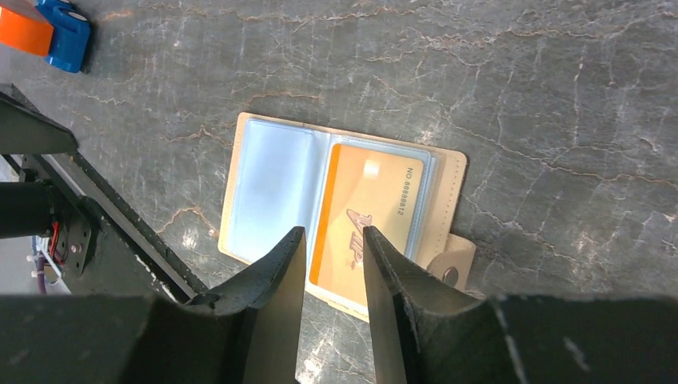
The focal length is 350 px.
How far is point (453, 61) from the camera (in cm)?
17.2
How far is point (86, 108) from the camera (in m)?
0.374
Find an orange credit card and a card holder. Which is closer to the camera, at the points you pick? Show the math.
Orange credit card: at (372, 183), depth ≈ 18.8 cm
Card holder: at (312, 171), depth ≈ 20.9 cm
Compare the depths: 18.8 < 20.9
Closer: orange credit card
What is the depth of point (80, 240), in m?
0.369
